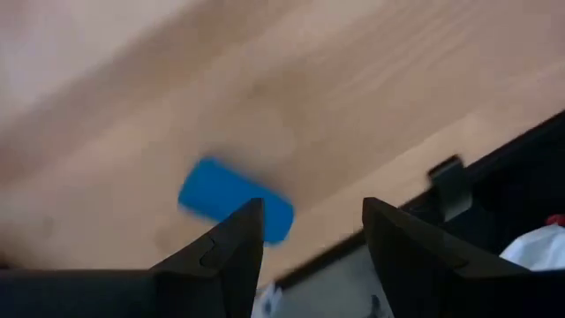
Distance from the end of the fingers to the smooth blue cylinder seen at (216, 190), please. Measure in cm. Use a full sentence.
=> The Euclidean distance from the gripper fingertips to the smooth blue cylinder seen at (216, 190) is 7.0 cm.
